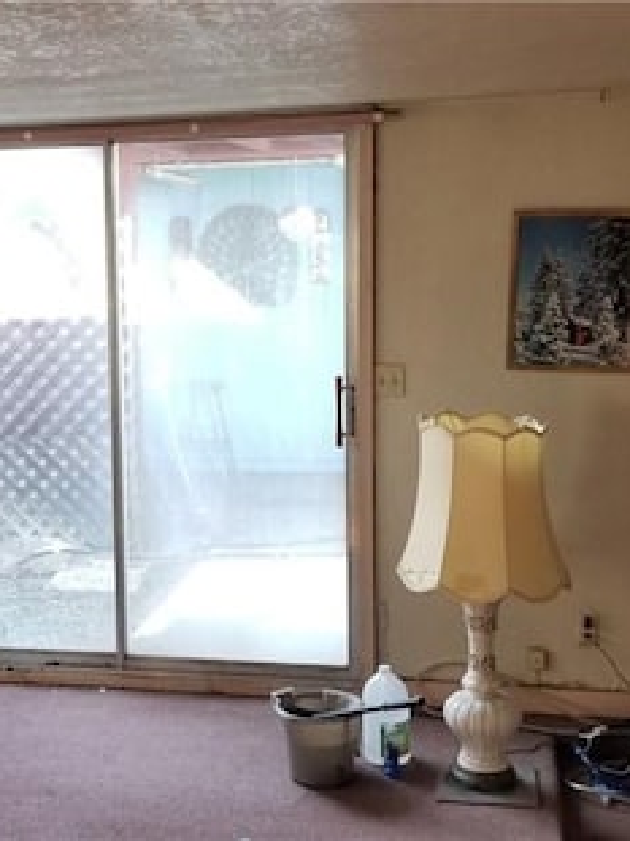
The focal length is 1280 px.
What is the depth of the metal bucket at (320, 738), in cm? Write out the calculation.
Edges: (314, 687), (314, 789)
True size: about 28.4 cm
Size in the image = 789 - 687 = 102 px
Depth = focal length * true size / size in the image = 1280 * 28.4 / 102 = 356.4 cm
